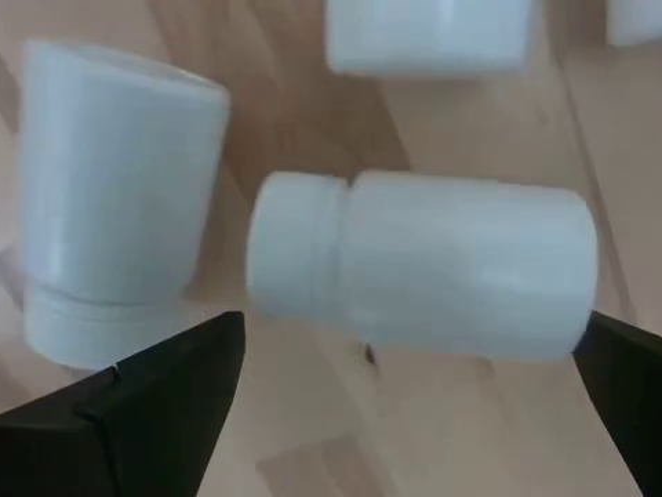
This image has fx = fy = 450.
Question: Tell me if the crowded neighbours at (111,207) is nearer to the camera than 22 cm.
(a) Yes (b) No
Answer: a

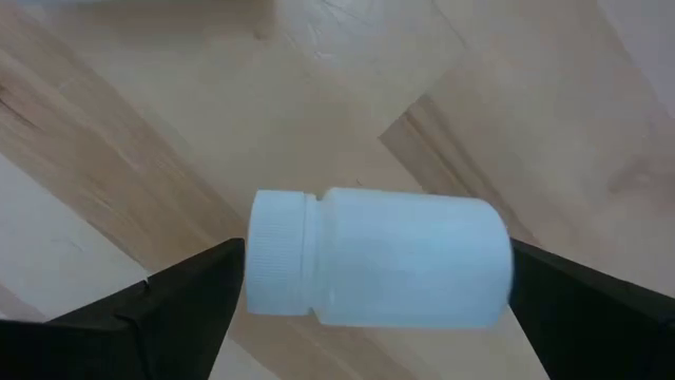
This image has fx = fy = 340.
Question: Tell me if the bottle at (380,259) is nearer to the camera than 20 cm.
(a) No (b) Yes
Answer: b

